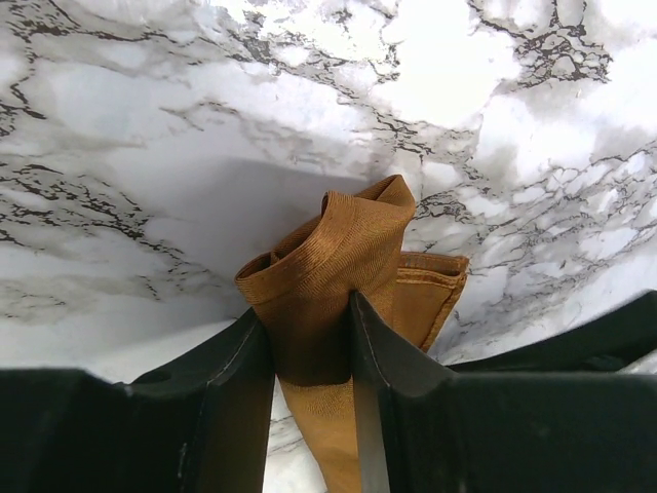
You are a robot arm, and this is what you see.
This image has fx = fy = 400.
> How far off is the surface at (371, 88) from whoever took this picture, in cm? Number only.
12.7
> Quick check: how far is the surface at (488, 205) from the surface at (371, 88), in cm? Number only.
9.2
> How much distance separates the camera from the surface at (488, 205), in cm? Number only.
18.8
